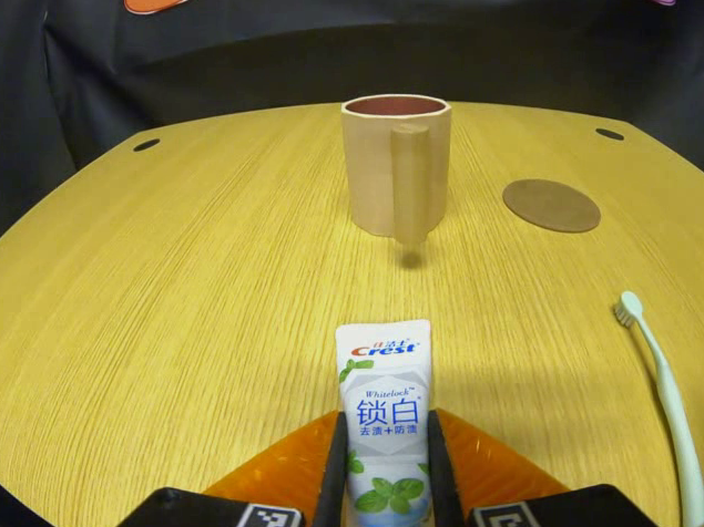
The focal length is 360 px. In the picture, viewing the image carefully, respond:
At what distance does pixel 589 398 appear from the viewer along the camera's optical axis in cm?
15.0

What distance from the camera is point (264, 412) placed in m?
0.17

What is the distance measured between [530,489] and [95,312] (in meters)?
0.31

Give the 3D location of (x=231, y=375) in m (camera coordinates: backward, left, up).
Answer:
(-0.187, 0.071, -0.072)

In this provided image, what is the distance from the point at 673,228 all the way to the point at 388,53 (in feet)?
1.77

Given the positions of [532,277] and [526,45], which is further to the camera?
[526,45]

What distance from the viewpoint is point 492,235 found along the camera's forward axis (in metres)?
0.27

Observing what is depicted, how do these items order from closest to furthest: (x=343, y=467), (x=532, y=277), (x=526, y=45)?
1. (x=343, y=467)
2. (x=532, y=277)
3. (x=526, y=45)

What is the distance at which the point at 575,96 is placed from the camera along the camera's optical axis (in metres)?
0.52

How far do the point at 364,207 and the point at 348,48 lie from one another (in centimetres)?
46.0

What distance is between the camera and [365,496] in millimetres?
104

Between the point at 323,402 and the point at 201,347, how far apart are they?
90 millimetres

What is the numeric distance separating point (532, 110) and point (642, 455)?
0.66 m

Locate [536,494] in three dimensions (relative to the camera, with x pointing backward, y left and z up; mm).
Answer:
(-66, -48, -71)

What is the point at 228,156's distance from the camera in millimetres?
454

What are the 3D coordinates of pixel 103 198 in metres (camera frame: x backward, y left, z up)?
(-0.406, 0.355, 0.106)

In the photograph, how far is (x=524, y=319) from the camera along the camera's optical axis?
201 mm

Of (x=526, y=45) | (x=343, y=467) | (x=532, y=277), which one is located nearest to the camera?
(x=343, y=467)

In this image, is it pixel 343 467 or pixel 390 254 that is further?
pixel 390 254

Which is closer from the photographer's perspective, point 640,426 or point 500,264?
point 640,426

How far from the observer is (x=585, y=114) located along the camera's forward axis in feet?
1.80

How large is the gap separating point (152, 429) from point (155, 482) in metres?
0.04

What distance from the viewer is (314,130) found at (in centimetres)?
50.4
